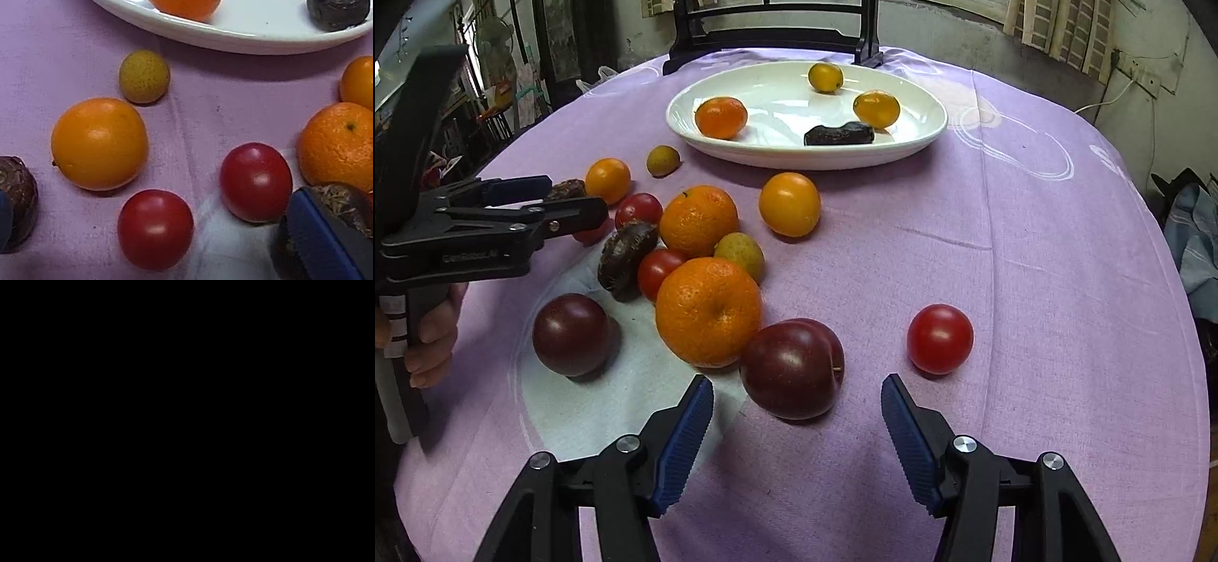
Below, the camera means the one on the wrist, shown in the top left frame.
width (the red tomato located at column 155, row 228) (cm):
2.7
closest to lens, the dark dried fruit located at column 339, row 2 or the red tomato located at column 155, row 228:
red tomato
